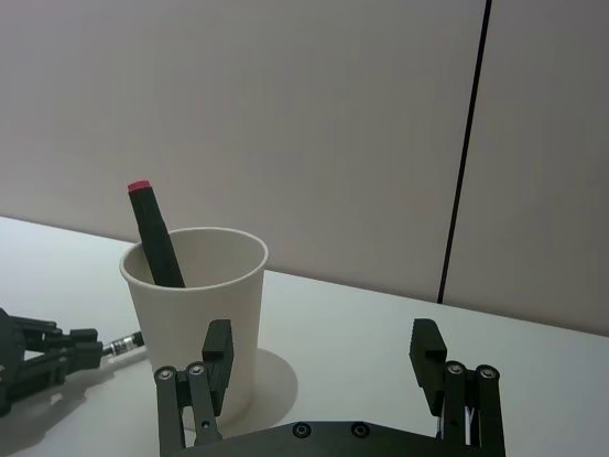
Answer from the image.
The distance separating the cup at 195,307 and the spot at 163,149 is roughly 30.6 centimeters.
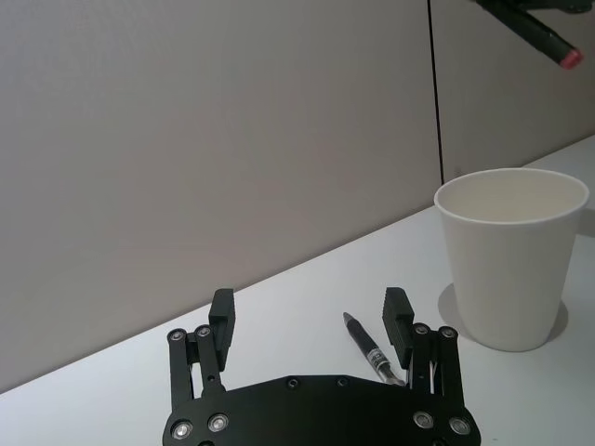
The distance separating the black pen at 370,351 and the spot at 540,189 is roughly 16.7 centimeters.
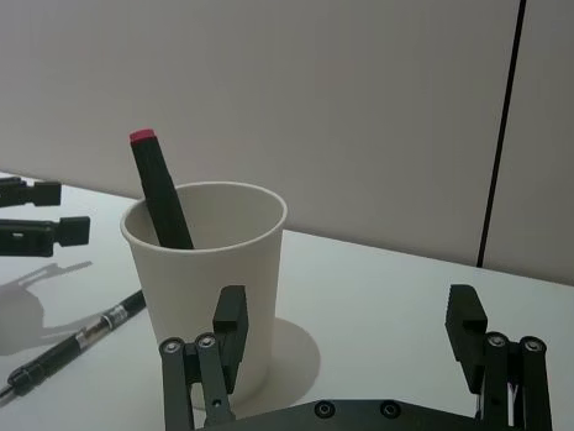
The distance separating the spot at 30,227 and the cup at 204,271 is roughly 14.4 centimeters.
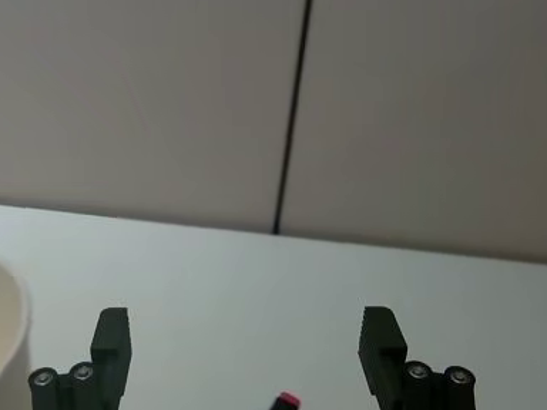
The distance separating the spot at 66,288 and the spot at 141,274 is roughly 5.0 centimeters.
